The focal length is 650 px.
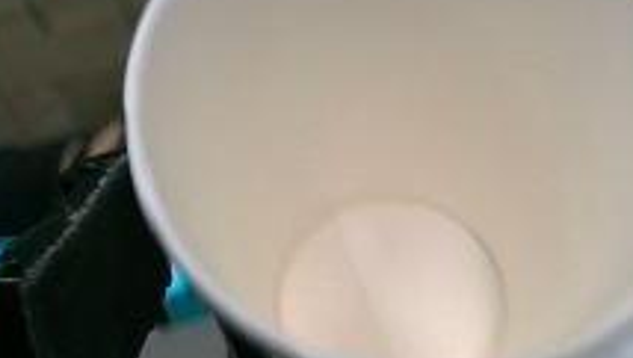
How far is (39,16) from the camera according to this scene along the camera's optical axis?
191.0 cm

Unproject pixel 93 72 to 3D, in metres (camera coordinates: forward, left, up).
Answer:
(2.001, 0.670, 0.318)

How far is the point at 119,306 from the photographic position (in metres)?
0.086

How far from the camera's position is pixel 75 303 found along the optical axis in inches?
3.03

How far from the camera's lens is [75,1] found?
191.8 centimetres

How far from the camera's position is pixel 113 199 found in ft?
0.286

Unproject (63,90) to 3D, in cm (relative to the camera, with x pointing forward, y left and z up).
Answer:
(200.0, 75.8, 26.4)

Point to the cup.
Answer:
[409,143]

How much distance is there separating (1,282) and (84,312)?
0.013m

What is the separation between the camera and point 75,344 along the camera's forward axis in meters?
0.077

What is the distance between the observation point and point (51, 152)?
1.080 ft

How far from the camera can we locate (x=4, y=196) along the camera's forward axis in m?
0.323
